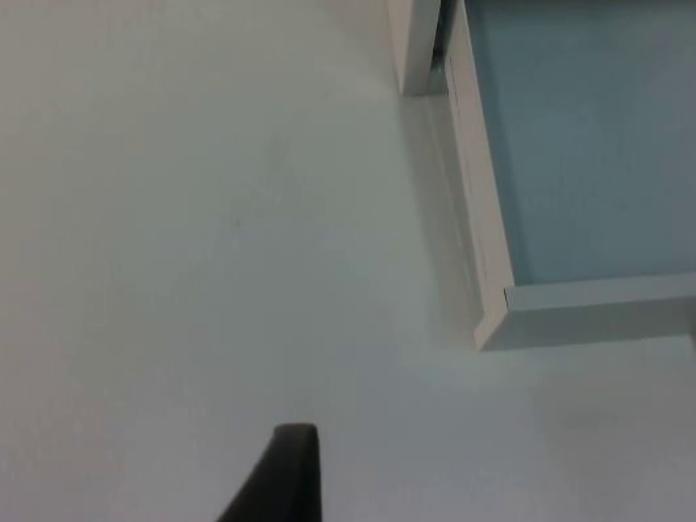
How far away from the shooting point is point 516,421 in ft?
1.295

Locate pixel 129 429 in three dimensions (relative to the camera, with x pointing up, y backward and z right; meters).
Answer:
(-0.081, -0.390, -0.105)

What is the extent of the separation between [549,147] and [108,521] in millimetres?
300

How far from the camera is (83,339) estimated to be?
1.344ft

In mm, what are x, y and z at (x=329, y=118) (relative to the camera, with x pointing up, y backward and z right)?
(84, -473, -11)

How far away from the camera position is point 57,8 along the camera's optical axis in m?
0.508

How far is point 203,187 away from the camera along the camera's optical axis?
45.1 centimetres

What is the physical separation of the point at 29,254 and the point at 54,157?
62 mm

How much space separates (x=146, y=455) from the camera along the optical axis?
384mm

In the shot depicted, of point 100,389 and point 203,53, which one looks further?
point 203,53

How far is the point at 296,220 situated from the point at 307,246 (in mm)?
18

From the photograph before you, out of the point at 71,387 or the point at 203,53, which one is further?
the point at 203,53

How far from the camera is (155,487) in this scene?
0.378m

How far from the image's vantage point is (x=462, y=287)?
42.6cm

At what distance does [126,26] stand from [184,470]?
27.9cm

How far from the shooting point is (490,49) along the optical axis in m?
0.475

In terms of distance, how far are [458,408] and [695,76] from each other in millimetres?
246

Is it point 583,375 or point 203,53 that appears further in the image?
point 203,53

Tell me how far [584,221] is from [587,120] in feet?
0.214

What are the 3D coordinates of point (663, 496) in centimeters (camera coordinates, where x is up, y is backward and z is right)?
(-11.0, -38.1, 14.7)

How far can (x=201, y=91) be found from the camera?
0.481 m
